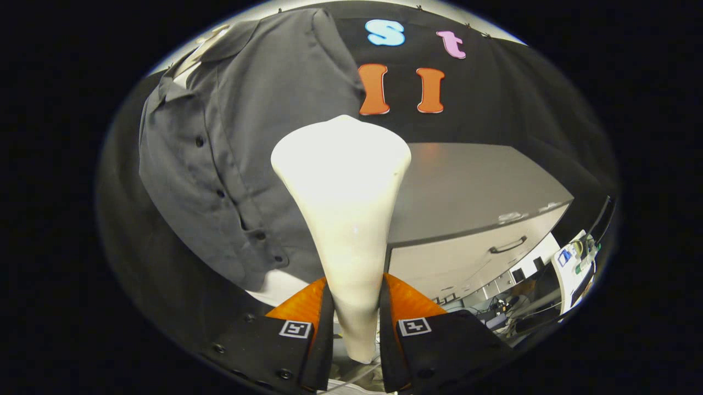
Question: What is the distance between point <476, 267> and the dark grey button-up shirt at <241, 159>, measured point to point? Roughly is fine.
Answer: 55 centimetres

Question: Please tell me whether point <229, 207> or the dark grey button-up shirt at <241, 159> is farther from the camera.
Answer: point <229, 207>

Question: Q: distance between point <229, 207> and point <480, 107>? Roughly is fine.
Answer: 135 centimetres

